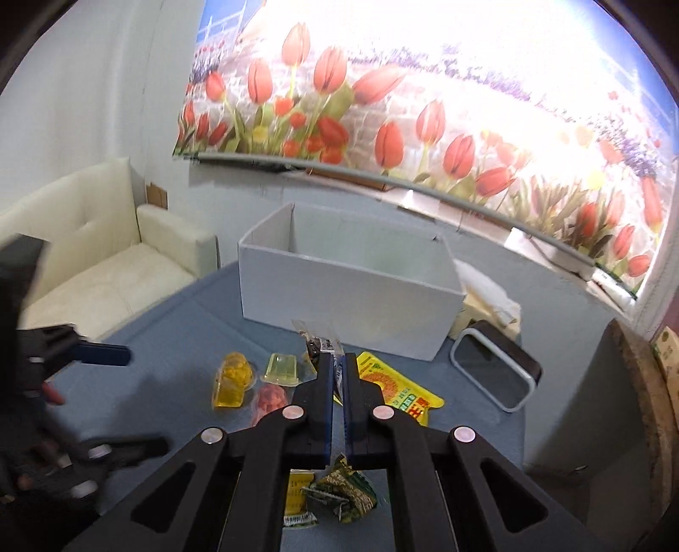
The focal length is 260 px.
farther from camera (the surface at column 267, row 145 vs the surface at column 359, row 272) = surface at column 267, row 145
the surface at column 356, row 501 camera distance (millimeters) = 166
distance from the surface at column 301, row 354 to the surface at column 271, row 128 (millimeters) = 541
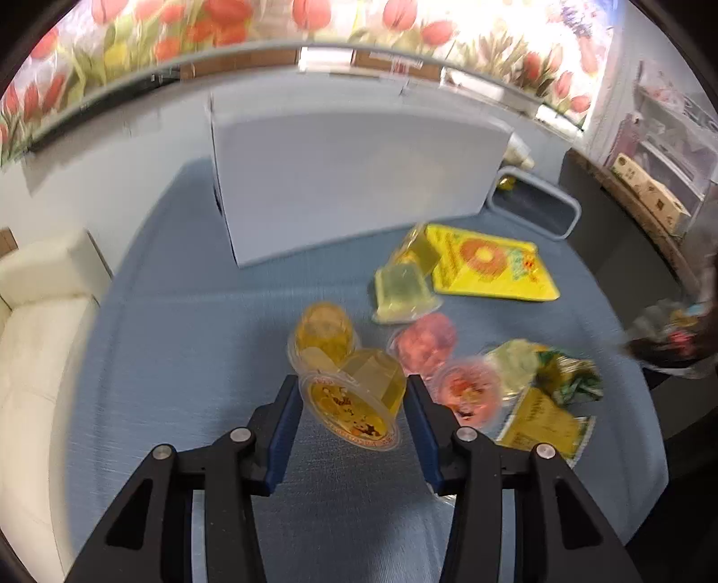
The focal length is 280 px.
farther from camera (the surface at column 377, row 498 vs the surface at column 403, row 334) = surface at column 403, row 334
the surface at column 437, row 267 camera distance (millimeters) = 227
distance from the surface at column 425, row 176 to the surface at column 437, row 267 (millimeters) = 84
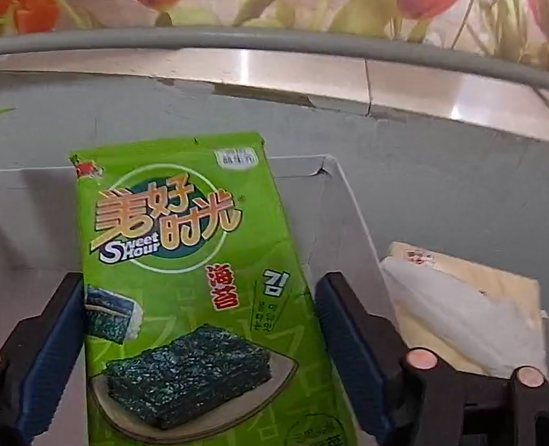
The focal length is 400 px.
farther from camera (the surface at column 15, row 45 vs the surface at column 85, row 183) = surface at column 15, row 45
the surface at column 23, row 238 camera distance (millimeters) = 295
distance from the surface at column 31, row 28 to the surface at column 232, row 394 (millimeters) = 362
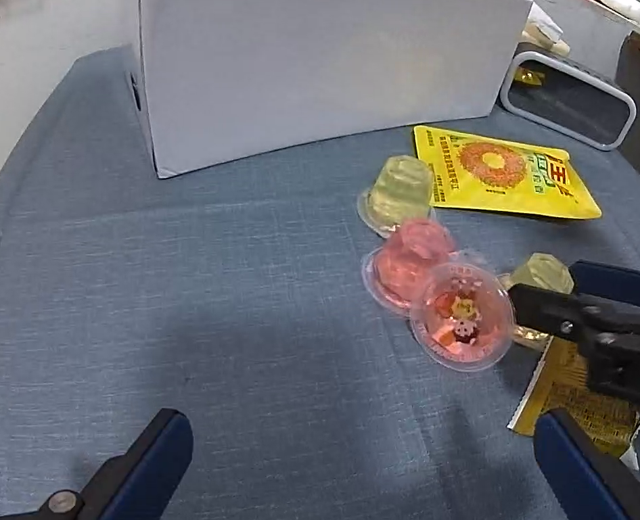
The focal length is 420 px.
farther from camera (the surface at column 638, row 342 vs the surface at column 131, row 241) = surface at column 131, row 241
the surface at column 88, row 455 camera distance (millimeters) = 130
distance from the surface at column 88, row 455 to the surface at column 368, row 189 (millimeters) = 203
